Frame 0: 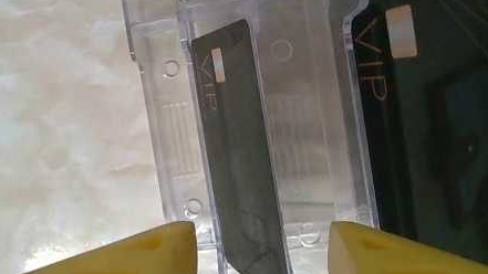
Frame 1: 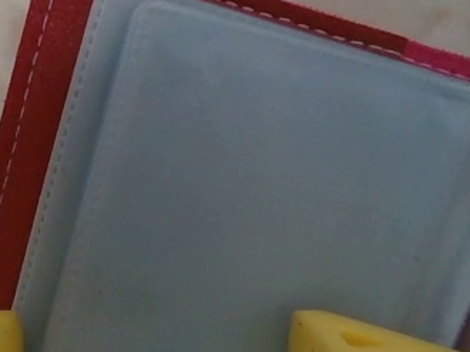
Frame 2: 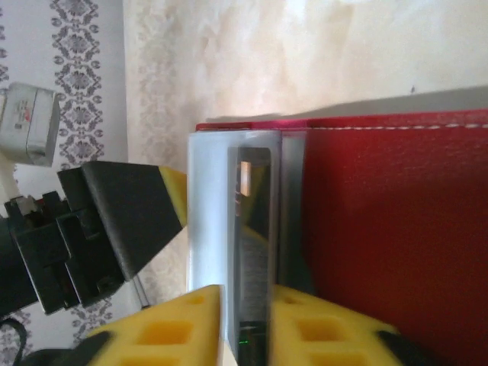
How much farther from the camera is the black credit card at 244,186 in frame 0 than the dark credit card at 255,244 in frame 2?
4.8 cm
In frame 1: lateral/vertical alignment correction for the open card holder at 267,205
1.7 cm to the right; 2.3 cm up
